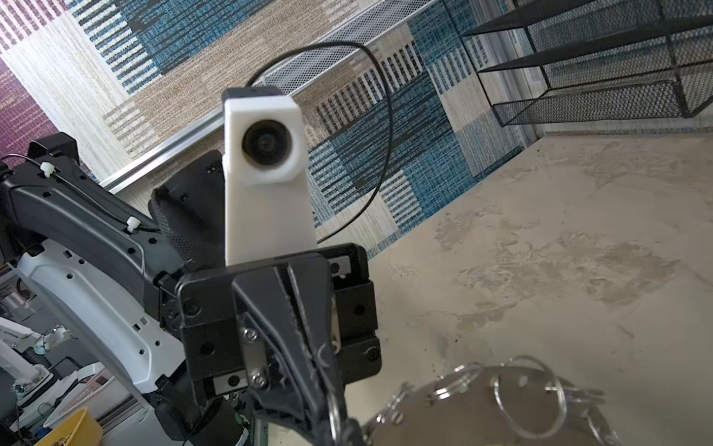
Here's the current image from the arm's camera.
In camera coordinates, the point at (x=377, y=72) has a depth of 0.722 meters.
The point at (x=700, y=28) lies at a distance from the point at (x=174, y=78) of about 0.795 meters.
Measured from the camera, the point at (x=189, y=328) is 0.156 meters away.
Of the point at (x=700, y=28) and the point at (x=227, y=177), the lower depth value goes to the point at (x=227, y=177).
